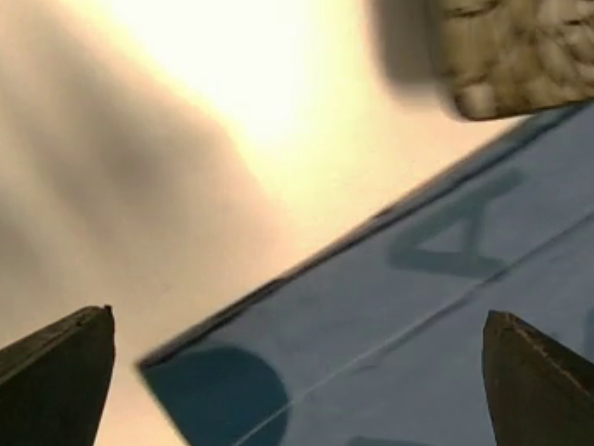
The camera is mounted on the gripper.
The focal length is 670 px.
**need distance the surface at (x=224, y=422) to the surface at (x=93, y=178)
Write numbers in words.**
Four inches

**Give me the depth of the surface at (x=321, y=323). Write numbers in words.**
Ten inches

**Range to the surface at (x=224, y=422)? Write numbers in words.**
Nine inches

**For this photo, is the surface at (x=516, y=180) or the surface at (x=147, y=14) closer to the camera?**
The surface at (x=147, y=14)

